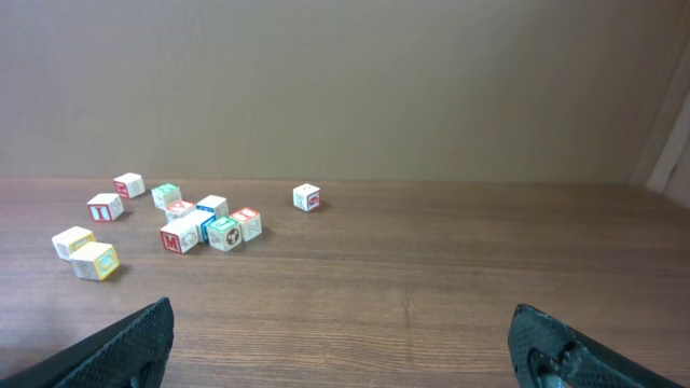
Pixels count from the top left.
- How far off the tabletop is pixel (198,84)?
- about 16.4cm
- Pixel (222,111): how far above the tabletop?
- about 12.0cm
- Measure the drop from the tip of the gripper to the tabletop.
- about 18.5cm
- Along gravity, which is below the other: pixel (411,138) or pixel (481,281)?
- pixel (481,281)
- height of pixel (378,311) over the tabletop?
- about 0.0cm
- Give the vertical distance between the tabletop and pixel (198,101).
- about 13.8cm
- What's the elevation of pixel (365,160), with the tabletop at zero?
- about 3.5cm
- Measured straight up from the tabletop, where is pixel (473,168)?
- about 2.2cm
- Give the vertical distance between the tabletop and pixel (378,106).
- about 13.1cm
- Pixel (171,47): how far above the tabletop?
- about 22.2cm
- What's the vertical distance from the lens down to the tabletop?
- about 25.7cm
